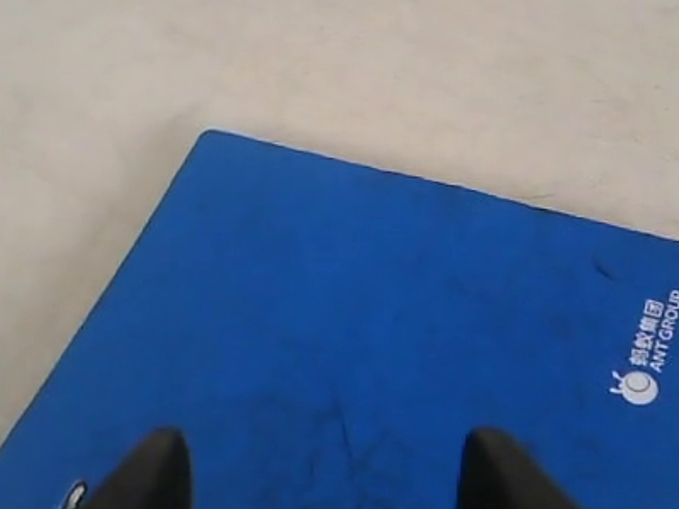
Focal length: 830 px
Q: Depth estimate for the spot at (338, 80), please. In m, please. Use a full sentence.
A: The z-distance from the camera to the spot at (338, 80) is 0.33 m.
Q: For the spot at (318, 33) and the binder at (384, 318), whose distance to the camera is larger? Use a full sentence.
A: Measured from the camera, the farther of the spot at (318, 33) and the binder at (384, 318) is the spot at (318, 33).
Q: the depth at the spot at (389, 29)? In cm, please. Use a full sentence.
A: From the viewpoint of this photo, the spot at (389, 29) is 34 cm away.
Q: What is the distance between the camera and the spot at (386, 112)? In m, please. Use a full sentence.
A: The estimated depth of the spot at (386, 112) from the camera is 0.32 m.
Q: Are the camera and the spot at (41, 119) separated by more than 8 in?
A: Yes.
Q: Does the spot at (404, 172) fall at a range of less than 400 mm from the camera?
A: Yes.
